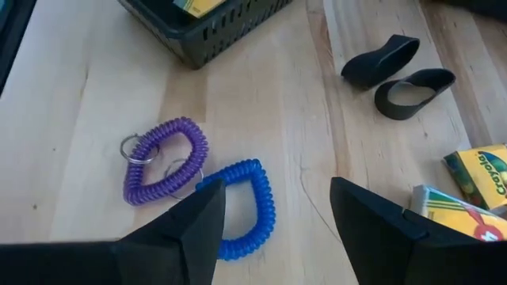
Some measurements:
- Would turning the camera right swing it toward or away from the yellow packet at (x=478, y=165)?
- Toward.
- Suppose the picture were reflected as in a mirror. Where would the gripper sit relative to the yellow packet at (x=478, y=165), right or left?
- Right.
